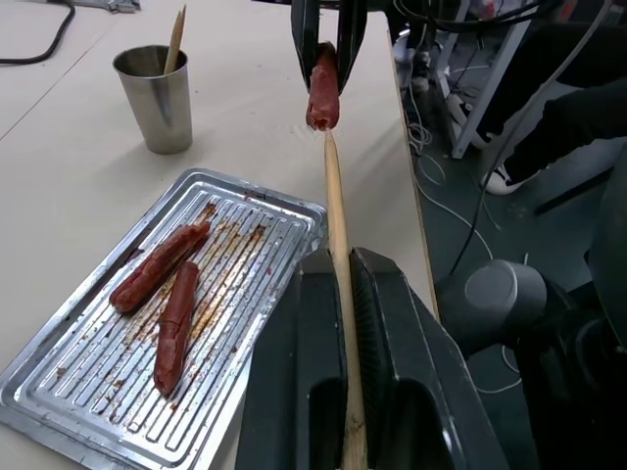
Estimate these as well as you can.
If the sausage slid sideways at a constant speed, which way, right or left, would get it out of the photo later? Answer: right
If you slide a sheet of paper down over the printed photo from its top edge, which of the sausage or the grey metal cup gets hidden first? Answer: the grey metal cup
